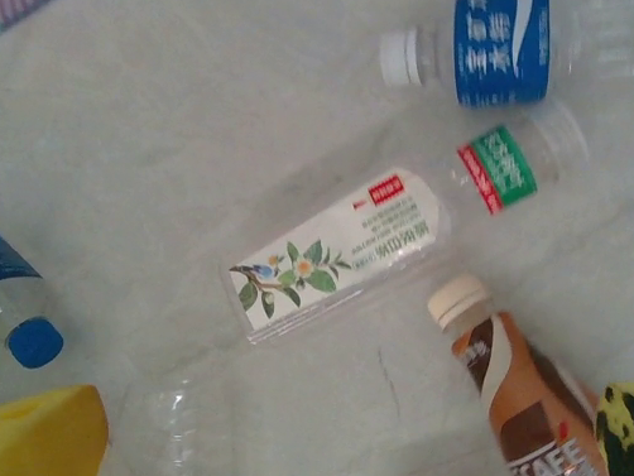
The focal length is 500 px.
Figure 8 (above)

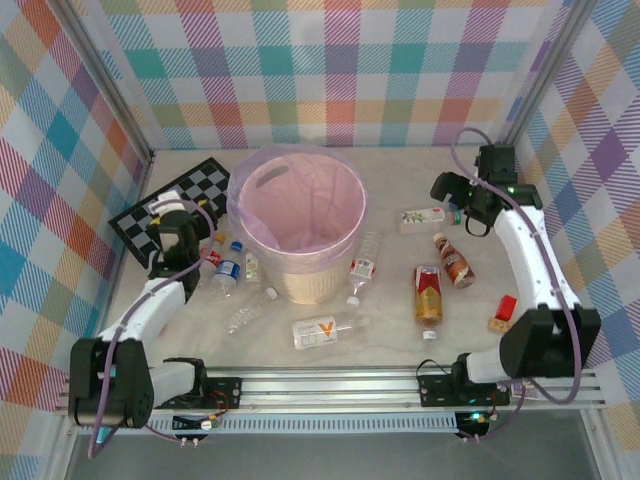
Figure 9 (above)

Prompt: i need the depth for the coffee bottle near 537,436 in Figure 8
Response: roughly 22.3 centimeters

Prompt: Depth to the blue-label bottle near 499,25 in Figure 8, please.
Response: roughly 23.6 centimeters

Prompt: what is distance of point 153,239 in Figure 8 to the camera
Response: roughly 37.5 centimeters

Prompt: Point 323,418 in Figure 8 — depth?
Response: roughly 31.4 centimeters

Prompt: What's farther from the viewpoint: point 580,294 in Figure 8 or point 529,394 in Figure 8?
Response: point 580,294 in Figure 8

